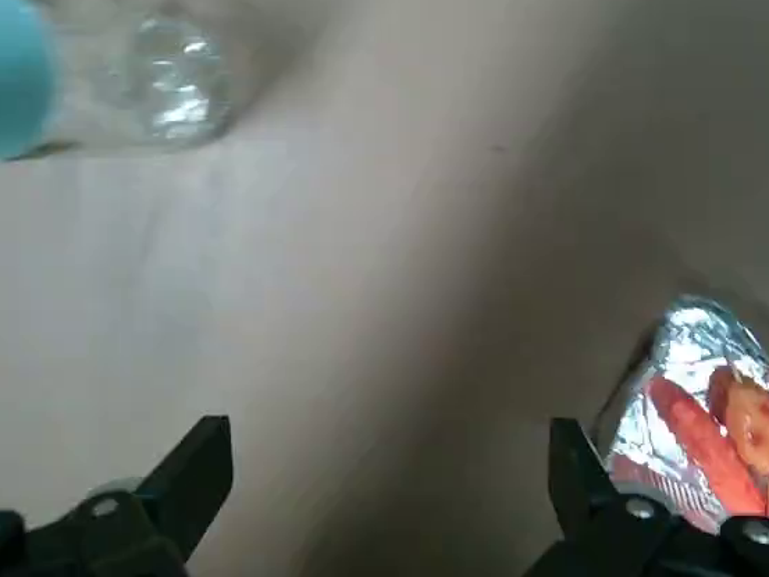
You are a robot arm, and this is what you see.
Swinging the camera left or right: which one points it more at the seasoning bottle seen at (143, 84)? left
In the unaltered camera image, is the seasoning bottle seen at (143, 84) to the left or right of the gripper? left
